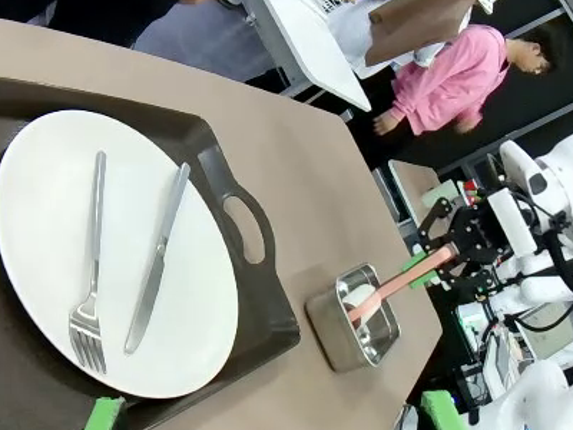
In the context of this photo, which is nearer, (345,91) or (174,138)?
(174,138)

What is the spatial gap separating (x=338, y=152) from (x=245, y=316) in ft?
2.120

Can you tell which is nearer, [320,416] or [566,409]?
[320,416]

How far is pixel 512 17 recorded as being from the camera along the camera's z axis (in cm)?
410.7

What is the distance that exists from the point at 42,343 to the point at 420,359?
31.80 inches

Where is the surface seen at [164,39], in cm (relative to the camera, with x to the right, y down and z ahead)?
(-61.3, -90.5, 251.4)

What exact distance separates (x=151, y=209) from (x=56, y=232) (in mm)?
117

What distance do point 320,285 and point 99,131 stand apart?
402 millimetres

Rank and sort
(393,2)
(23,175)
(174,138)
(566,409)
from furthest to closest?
(393,2)
(566,409)
(174,138)
(23,175)

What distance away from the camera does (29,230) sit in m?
0.341

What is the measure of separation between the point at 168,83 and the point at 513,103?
4.357 m

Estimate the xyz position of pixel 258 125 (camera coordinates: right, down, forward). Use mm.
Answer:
(-43, -141, 808)

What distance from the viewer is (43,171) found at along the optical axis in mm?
376

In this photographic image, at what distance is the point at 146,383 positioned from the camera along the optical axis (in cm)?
35.7

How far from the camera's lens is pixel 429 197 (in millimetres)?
2373

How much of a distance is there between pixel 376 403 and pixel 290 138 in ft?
1.527

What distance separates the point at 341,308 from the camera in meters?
0.626

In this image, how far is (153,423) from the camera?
34.3 cm

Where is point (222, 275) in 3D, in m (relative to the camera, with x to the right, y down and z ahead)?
(-0.062, 0.059, 0.501)

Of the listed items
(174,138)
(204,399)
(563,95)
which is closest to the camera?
(204,399)

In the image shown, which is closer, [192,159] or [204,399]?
[204,399]

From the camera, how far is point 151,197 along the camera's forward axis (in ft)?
1.568

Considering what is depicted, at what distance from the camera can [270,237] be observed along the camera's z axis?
0.595 m
